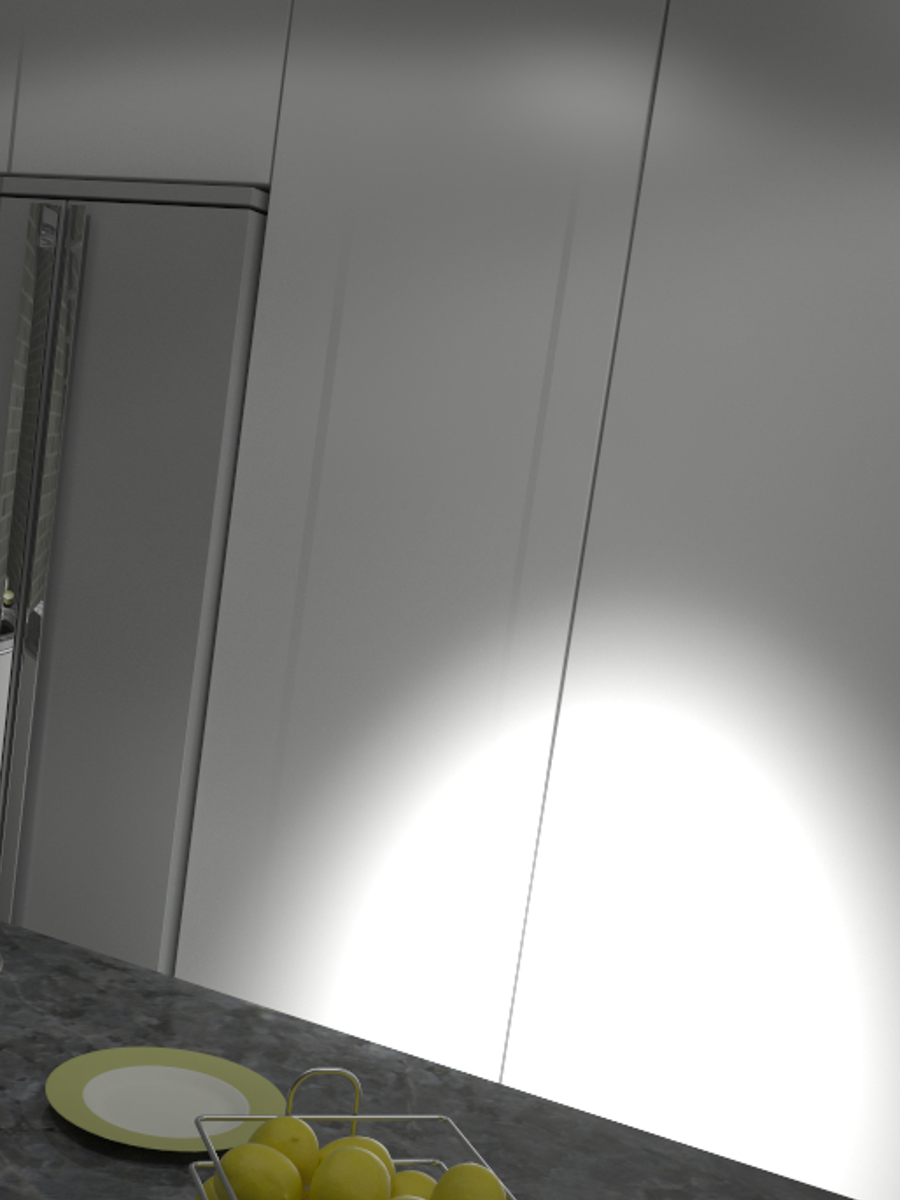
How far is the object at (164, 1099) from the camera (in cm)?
139.1
